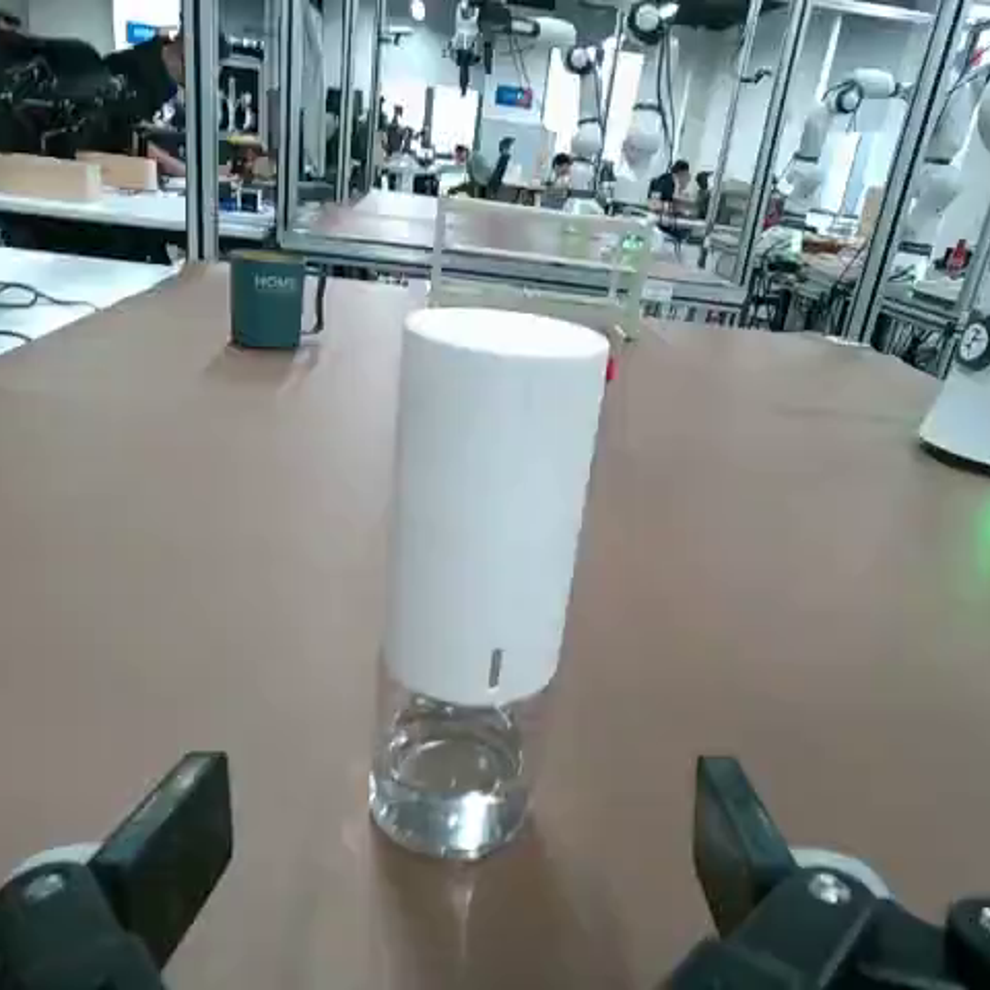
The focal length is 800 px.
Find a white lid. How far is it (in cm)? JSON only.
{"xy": [493, 516], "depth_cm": 23.4}
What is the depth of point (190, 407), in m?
0.693
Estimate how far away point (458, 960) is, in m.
0.251
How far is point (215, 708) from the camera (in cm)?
34.4
